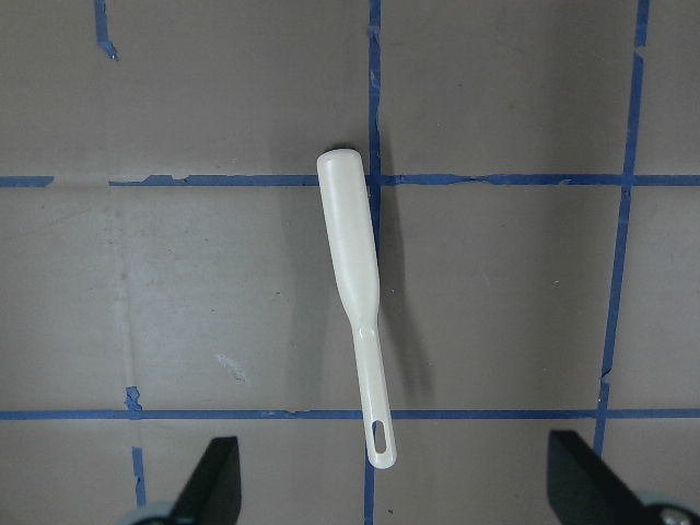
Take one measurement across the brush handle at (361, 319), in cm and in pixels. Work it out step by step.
Actual span ≈ 28.1 cm
Endpoints: (337, 149), (383, 468)
Apparent span = √((383 - 337)² + (468 - 149)²) = 322 px
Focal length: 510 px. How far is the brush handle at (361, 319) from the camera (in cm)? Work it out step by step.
Distance from the camera = focal length × actual span / apparent span = 510 × 28.1 / 322 = 44.5 cm
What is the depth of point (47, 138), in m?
0.47
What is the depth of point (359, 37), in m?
0.45
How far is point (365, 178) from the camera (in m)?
0.48
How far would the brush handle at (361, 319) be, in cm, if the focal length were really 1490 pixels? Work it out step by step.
Distance from the camera = focal length × actual span / apparent span = 1490 × 28.1 / 322 = 130.0 cm
